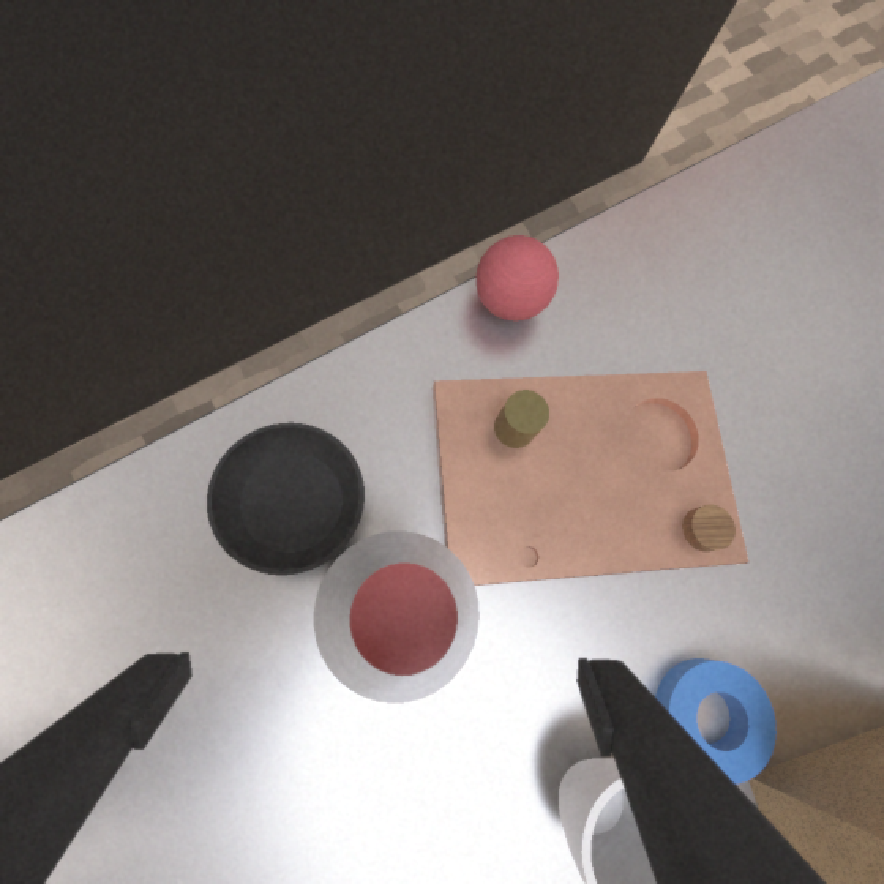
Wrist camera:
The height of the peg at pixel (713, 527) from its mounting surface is 12 mm.
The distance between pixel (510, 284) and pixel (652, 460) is 154 mm.
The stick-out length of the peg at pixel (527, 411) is 34 mm.
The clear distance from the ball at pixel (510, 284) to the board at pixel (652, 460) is 40 mm.
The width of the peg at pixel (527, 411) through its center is 28 mm.
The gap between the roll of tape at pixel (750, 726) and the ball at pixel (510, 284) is 243 mm.
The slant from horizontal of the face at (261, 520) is 0°.
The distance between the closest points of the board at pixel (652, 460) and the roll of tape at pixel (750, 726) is 56 mm.
